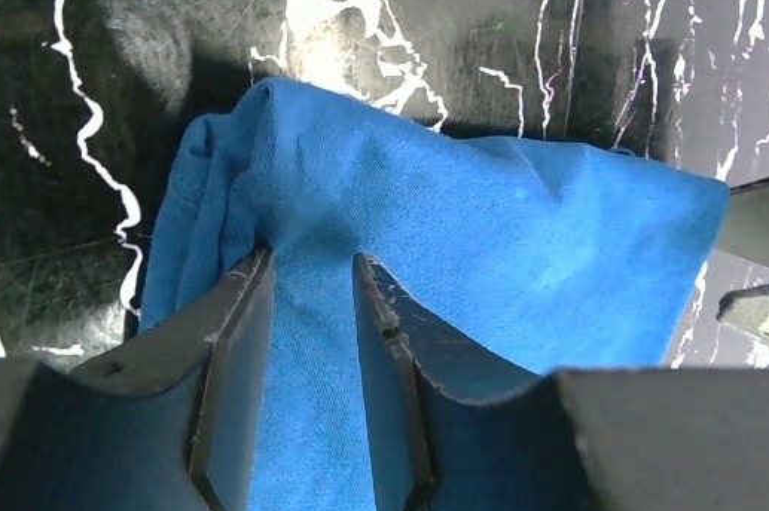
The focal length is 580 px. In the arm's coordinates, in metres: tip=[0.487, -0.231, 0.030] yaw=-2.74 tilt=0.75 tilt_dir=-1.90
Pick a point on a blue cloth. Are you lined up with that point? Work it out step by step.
Blue cloth: at (560, 251)
Spot straight below the gripper: (308, 264)
Error right in the picture ≈ 0.091 m
Error up in the picture ≈ -0.015 m, after correcting for the viewing angle (in raw pixels, the point is above the landing spot)
Picture right, in the arm's axes = (cos(yaw), sin(yaw)) = (cos(-2.74), sin(-2.74)) = (-0.920, -0.391)
Picture up, in the arm's axes = (-sin(yaw), cos(yaw)) = (0.391, -0.920)
Move = error right × picture right + error up × picture up = 0.091 × (-0.920, -0.391) + (-0.015) × (0.391, -0.920) = (-0.090, -0.022) m
New position = tip + move = (0.487, -0.231) + (-0.090, -0.022) = (0.397, -0.253) m
Distance to move = √((-0.090)² + (-0.022)²) = 0.093 m
Lined up (within 0.02 m)? 0.093 ≥ 0.02, so no
